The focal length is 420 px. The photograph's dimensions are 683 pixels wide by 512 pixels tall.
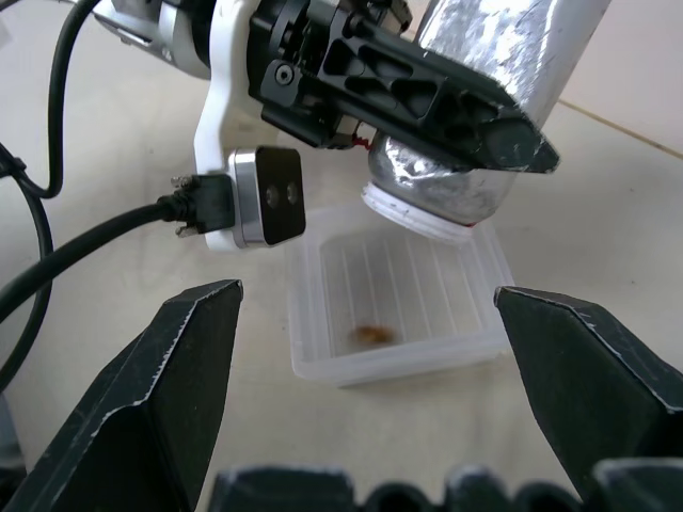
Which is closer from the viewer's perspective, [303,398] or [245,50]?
[245,50]

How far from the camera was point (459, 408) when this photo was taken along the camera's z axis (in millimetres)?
184

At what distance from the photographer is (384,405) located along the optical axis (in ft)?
0.622

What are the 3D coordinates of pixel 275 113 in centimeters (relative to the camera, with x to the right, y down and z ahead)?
(-2.0, -4.7, 13.7)

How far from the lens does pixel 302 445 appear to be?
0.186 metres

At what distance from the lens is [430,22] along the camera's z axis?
118 millimetres

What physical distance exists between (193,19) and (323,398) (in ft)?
0.538

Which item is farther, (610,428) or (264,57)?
(264,57)

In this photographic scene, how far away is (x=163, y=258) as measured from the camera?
258mm

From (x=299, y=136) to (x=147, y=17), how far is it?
2.95 inches

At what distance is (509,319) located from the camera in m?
0.097

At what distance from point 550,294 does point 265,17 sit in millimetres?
109

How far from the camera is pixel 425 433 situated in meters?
0.180

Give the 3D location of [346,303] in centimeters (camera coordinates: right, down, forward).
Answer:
(0.6, 2.5, 22.2)

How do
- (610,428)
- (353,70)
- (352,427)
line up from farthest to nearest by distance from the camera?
(352,427)
(353,70)
(610,428)

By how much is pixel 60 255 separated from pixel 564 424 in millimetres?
130

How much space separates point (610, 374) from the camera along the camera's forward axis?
65mm

